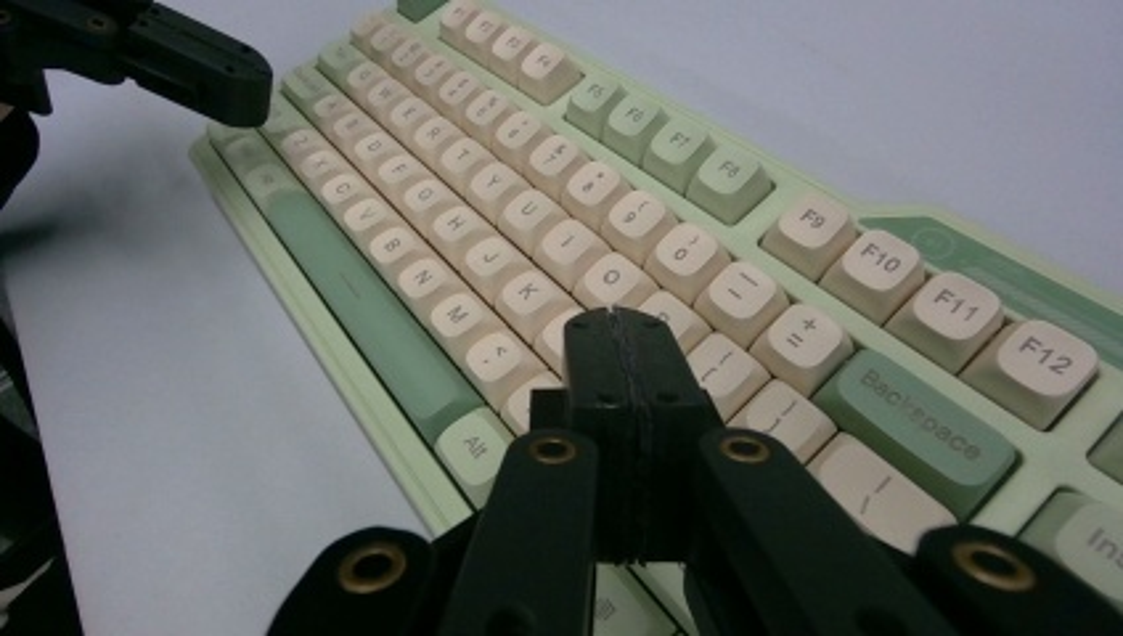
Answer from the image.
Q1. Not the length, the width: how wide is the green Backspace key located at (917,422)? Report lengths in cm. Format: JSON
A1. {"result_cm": 1.8}

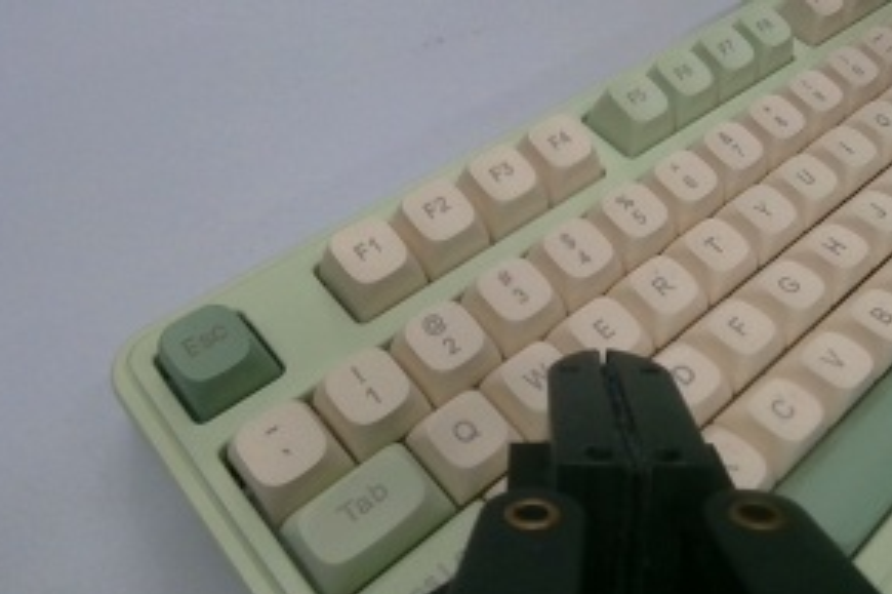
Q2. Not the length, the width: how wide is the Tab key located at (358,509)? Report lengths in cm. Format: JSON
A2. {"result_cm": 1.7}

